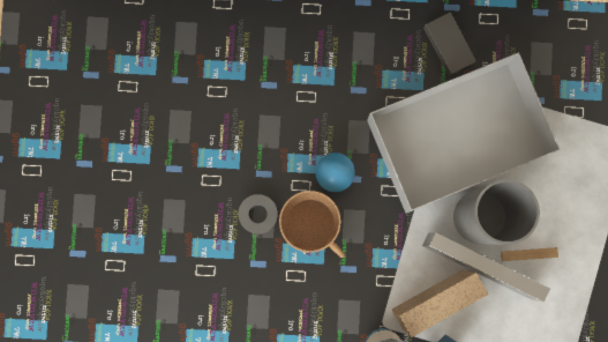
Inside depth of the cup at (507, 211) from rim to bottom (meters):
0.13
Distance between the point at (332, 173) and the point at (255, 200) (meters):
0.15
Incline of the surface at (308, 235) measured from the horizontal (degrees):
0
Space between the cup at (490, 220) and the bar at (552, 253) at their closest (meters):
0.02
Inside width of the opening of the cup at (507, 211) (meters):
0.09
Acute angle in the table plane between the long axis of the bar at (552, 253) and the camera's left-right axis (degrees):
4
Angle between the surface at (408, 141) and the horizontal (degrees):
0
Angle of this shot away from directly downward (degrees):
8
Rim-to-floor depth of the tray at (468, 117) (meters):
0.05
